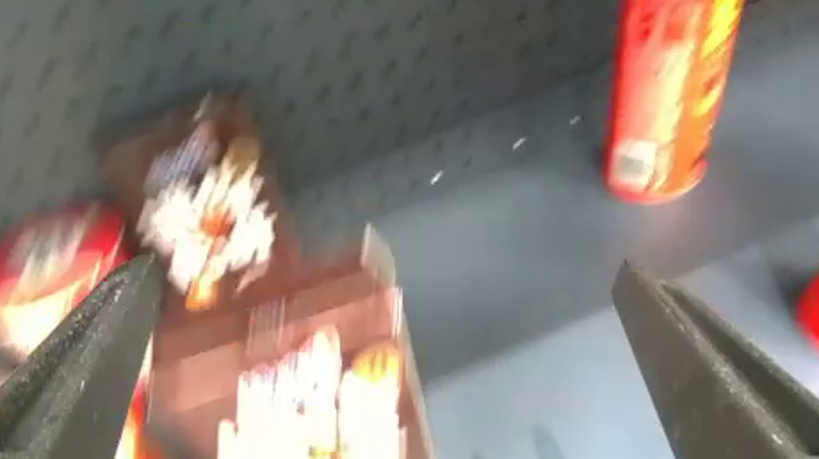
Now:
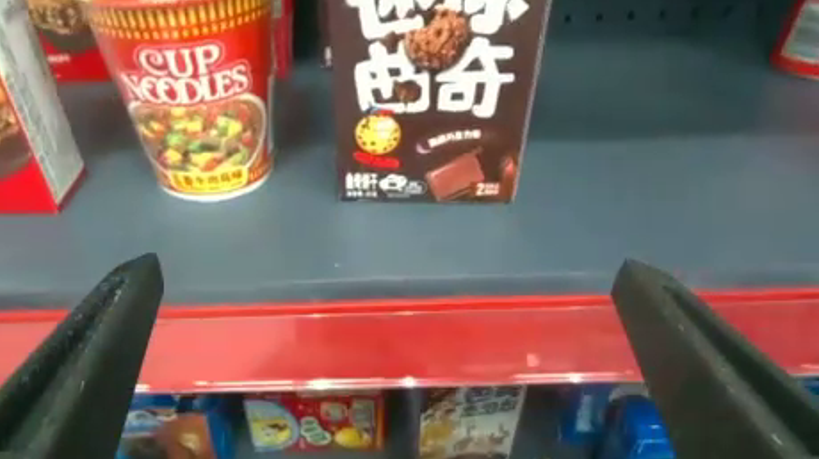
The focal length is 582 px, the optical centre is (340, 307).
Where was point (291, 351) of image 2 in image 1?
out of view
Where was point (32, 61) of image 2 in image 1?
out of view
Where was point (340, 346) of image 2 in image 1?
out of view
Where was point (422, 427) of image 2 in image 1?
out of view
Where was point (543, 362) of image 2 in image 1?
out of view
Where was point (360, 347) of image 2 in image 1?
out of view
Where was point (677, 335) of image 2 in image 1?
on the gripper
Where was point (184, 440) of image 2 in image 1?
out of view
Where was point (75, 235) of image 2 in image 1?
out of view
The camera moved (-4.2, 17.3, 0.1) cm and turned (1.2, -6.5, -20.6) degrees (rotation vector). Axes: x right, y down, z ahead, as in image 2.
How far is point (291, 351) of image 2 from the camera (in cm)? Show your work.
In image 1: out of view, so can't triangulate
Estimated depth ≈ 24.9 cm
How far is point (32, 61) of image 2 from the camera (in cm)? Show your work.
In image 1: out of view, so can't triangulate
Estimated depth ≈ 27.1 cm
